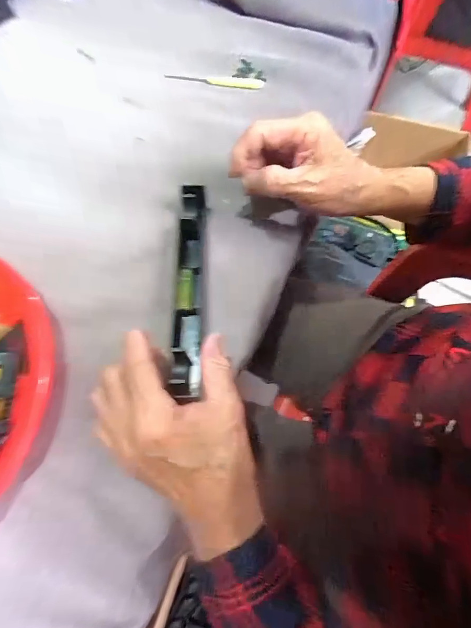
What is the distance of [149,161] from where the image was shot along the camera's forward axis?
0.368 m

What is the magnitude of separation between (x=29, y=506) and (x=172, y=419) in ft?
0.467

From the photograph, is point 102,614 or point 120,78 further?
point 120,78

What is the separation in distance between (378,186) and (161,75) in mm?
308

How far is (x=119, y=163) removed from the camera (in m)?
0.364

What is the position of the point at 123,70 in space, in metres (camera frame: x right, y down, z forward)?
(-0.138, -0.297, 0.421)

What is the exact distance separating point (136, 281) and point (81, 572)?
0.227 meters

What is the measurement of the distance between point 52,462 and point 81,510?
0.041 meters

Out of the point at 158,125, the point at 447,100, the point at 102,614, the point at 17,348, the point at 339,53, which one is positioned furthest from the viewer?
the point at 447,100

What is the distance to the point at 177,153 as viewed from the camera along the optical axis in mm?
370

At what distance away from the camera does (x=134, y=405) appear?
197mm

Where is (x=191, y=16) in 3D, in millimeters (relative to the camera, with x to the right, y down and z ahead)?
(-58, -395, 458)

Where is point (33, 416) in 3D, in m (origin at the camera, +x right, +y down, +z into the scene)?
(-0.158, 0.081, 0.259)

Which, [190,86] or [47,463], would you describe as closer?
[47,463]

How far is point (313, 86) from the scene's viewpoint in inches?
16.29

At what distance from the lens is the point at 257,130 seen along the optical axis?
27.1cm

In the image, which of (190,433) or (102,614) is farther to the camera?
(102,614)

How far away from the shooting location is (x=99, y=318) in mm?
294

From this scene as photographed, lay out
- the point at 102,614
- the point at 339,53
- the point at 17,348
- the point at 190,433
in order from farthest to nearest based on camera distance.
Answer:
the point at 339,53 > the point at 17,348 > the point at 102,614 > the point at 190,433

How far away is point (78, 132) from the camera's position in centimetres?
38.8

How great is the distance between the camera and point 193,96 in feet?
1.321

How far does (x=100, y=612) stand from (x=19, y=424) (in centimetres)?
14.3

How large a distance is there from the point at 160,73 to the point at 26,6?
24.2cm
